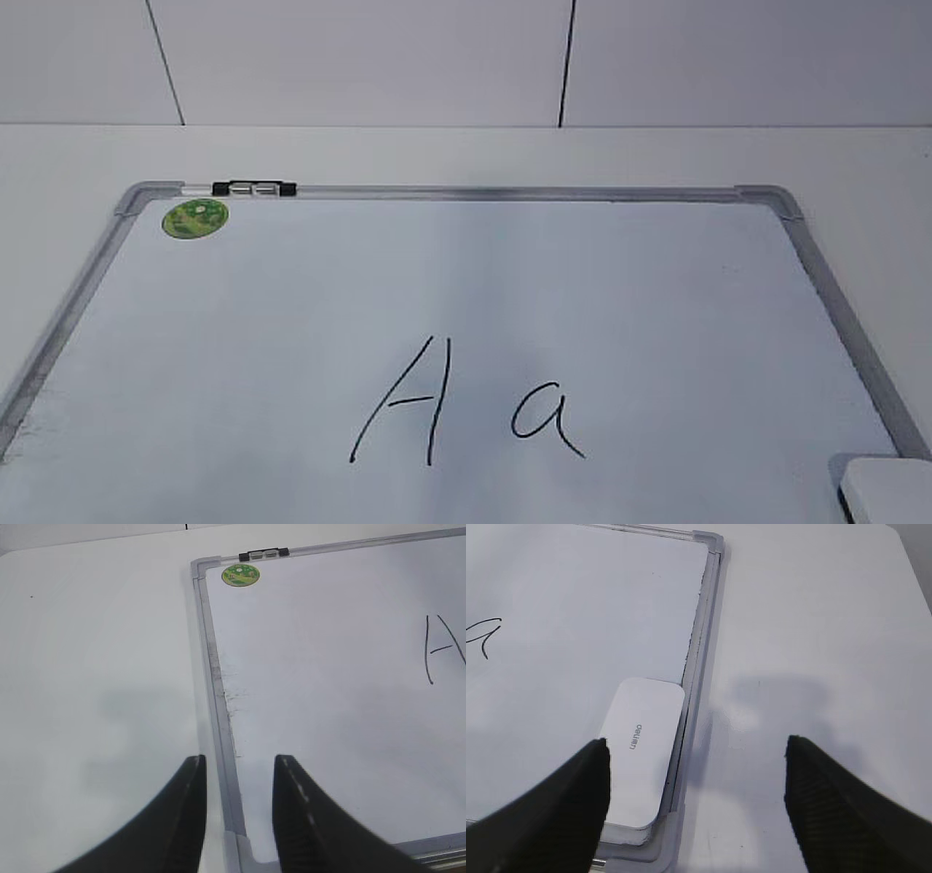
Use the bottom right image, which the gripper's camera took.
left or right of the gripper, the eraser at x=642, y=750?
left
The eraser at x=642, y=750: how far in front of the fingers, along the direction the hand points, in centimetres?
14.3
